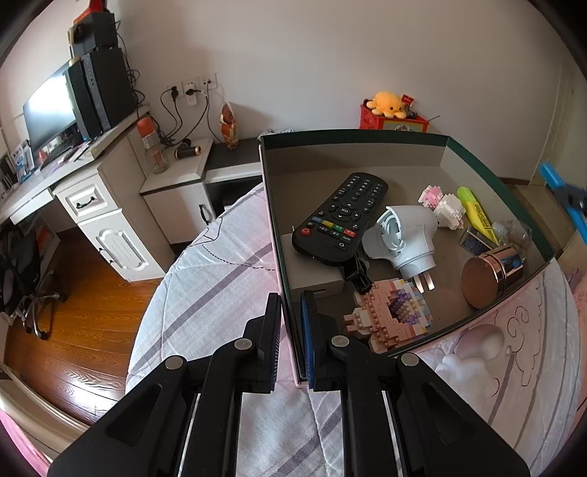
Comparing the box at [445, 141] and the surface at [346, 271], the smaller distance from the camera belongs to the surface at [346, 271].
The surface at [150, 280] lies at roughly 100.5 centimetres from the camera.
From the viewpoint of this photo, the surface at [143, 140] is 70.9 centimetres away.
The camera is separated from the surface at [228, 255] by 19.3 centimetres.
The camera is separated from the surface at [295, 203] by 22.9 centimetres.
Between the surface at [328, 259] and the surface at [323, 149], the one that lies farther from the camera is the surface at [323, 149].
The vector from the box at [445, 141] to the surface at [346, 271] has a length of 27.8 centimetres.
